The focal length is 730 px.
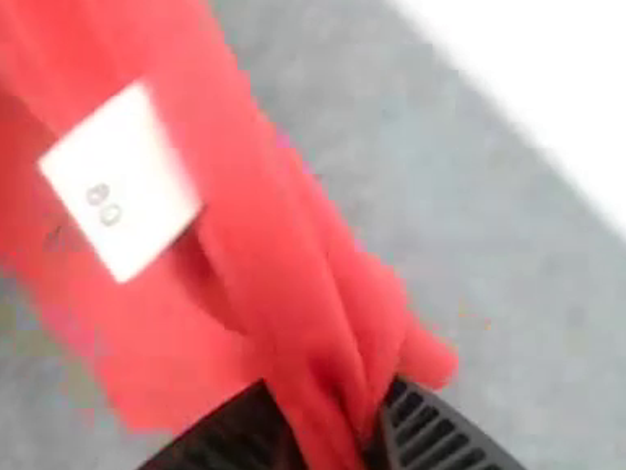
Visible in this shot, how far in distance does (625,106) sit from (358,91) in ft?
0.579

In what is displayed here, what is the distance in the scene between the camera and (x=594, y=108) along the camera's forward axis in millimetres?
471

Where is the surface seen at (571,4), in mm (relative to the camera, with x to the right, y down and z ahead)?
(156, -140, 433)

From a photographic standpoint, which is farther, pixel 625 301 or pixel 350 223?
pixel 625 301

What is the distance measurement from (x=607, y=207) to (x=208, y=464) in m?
0.475

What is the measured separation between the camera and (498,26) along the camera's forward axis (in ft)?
1.531

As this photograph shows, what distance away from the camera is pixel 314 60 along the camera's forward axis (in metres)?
0.430

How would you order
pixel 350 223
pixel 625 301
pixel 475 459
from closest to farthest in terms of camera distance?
pixel 475 459 → pixel 350 223 → pixel 625 301

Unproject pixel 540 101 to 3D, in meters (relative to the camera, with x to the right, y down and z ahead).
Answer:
(0.155, -0.091, 0.489)

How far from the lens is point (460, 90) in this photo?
47.9 cm

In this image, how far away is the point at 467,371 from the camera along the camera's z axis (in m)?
0.424

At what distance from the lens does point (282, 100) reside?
0.414 m

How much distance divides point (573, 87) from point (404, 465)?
0.418 metres

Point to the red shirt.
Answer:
(184, 186)

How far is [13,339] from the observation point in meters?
0.328

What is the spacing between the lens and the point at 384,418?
11.5 cm

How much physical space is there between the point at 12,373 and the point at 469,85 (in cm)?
32.1

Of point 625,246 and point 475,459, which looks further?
point 625,246
